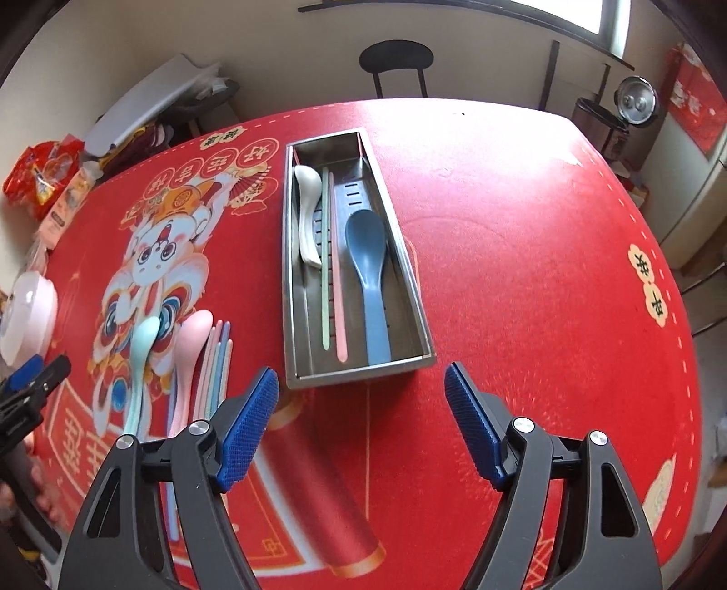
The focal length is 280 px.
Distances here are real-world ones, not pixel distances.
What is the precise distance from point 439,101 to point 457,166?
8.35 inches

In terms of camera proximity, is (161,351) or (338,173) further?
(338,173)

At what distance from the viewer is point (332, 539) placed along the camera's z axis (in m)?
0.152

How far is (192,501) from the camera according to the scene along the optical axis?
0.044 m

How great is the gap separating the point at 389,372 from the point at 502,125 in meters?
0.436

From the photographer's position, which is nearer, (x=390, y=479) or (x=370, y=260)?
(x=390, y=479)

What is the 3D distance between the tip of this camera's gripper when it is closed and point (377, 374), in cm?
4.2

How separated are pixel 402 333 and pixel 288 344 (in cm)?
8.6

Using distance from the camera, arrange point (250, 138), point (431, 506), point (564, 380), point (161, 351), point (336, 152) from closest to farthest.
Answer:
1. point (431, 506)
2. point (564, 380)
3. point (161, 351)
4. point (336, 152)
5. point (250, 138)

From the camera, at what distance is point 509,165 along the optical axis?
301 mm

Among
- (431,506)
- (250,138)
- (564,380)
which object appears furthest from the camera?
(250,138)

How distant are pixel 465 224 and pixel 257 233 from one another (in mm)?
221

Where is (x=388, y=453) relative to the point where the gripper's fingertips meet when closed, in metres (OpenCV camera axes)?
(0.021, 0.073, 0.052)

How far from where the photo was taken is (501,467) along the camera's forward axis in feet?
0.197

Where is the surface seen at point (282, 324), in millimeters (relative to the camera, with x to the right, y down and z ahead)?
(-66, 20, 237)

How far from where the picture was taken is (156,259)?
0.300m

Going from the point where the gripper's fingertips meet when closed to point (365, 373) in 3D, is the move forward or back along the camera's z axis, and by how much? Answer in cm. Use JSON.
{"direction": "forward", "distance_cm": 4.1}

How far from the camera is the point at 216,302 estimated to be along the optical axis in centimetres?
25.6

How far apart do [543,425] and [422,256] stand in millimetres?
184

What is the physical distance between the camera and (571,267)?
0.227 meters

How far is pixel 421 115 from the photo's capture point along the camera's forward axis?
372 millimetres

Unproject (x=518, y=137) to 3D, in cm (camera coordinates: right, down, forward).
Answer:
(25.1, -25.8, 33.2)

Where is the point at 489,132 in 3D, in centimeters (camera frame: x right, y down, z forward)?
(20.2, -26.1, 34.0)

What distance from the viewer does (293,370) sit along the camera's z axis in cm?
17.5

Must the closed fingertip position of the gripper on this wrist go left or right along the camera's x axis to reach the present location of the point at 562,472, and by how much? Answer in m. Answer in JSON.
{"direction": "right", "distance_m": 0.062}

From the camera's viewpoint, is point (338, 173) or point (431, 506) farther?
point (338, 173)

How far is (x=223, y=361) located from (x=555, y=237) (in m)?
0.354
